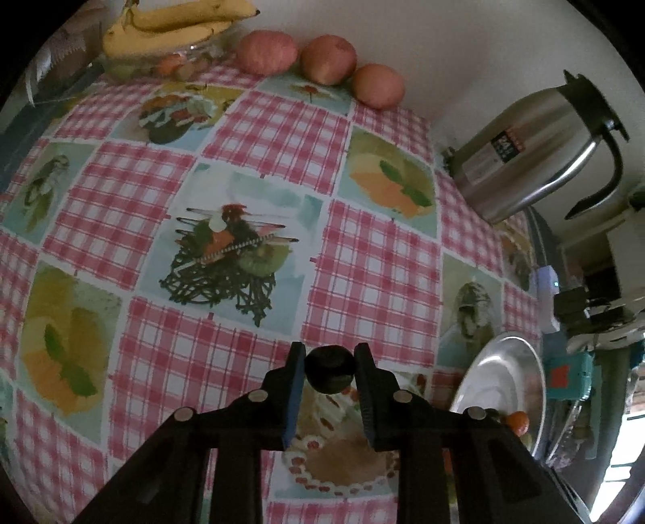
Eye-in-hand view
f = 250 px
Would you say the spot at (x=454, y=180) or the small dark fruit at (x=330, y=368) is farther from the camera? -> the spot at (x=454, y=180)
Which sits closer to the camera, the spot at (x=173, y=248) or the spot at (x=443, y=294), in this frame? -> the spot at (x=173, y=248)
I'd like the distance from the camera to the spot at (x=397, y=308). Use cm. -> 19.9cm
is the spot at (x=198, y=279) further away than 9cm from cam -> yes
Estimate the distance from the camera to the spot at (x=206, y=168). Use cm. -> 17.2cm
